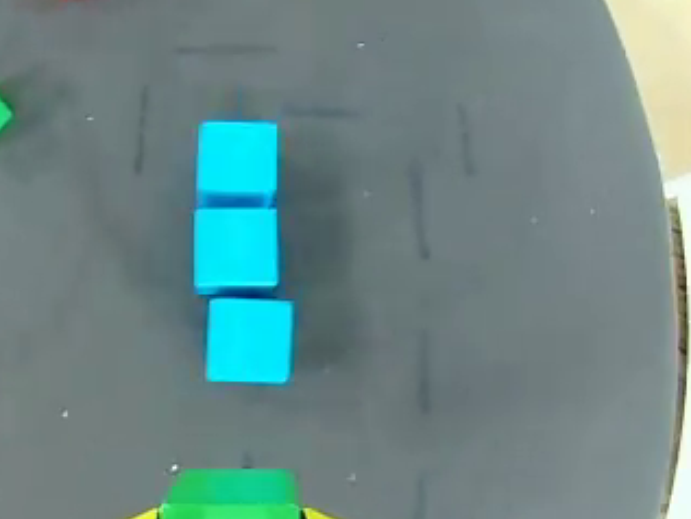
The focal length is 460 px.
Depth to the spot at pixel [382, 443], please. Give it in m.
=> Around 0.198 meters
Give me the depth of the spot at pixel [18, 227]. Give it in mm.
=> Around 172 millimeters
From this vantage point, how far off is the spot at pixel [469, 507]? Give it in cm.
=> Around 20.4 centimeters
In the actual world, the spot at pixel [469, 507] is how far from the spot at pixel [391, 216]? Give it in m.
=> Around 0.148 meters
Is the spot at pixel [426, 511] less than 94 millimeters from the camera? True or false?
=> False
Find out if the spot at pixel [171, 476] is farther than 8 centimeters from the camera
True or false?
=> True
